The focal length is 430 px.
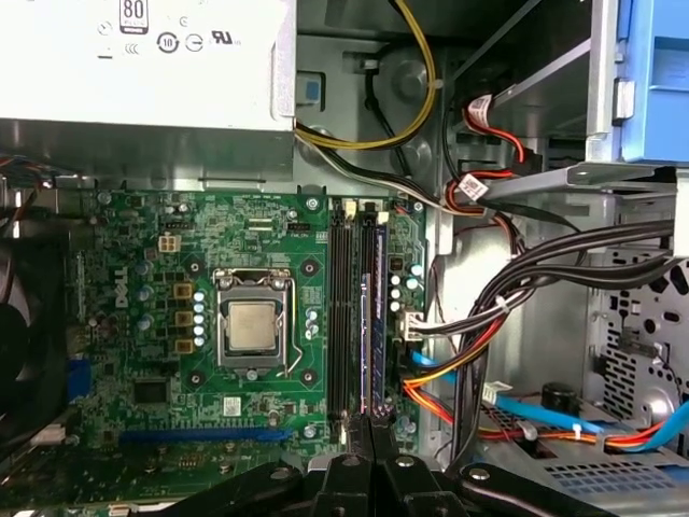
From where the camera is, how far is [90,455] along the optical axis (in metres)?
0.255

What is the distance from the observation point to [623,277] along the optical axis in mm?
210

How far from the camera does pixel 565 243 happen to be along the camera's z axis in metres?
0.233

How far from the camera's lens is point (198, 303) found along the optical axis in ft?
0.915

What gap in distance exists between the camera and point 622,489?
0.207 meters

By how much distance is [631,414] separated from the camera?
0.306 m

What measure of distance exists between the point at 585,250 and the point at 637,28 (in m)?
0.114

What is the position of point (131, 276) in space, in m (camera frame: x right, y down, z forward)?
(-0.138, 0.008, 0.274)

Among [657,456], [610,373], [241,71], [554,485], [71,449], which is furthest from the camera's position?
[610,373]

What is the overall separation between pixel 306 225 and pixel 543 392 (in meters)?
0.208

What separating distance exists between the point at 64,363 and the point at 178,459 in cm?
8.7

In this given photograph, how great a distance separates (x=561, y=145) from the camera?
312mm

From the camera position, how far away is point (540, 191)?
19.0cm

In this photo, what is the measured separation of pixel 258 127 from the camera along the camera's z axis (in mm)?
141

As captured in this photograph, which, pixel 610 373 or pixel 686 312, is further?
pixel 610 373

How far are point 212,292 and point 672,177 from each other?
0.820ft

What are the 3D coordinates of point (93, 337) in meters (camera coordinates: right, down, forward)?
(-0.163, 0.048, 0.274)

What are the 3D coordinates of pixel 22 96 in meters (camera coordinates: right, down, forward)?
(-0.101, -0.052, 0.131)

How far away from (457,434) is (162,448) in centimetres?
18.2

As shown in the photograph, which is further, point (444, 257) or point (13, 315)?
point (444, 257)

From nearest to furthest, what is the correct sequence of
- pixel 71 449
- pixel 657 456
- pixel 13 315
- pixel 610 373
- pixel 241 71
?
pixel 241 71 < pixel 13 315 < pixel 657 456 < pixel 71 449 < pixel 610 373

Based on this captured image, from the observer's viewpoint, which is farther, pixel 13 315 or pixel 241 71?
pixel 13 315
